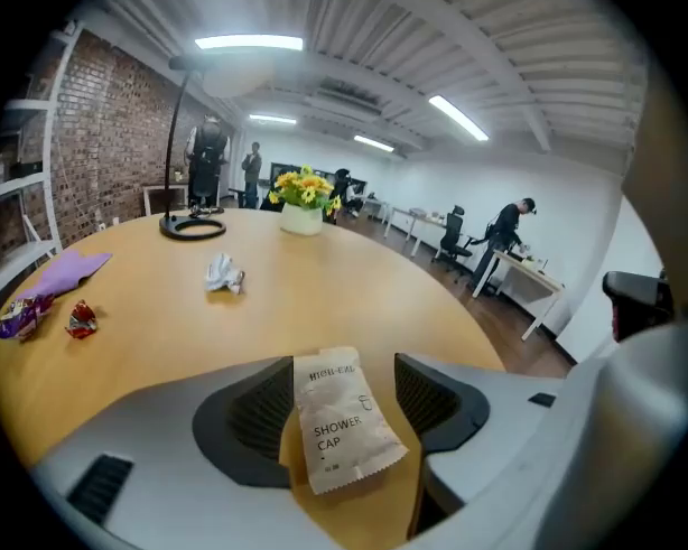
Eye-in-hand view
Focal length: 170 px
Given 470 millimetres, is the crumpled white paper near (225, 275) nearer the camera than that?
Yes

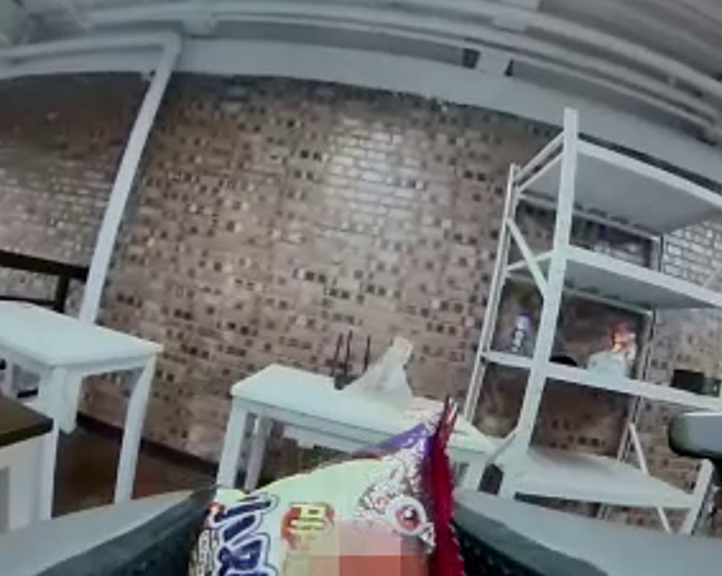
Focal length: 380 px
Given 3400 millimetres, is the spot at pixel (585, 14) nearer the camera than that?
Yes

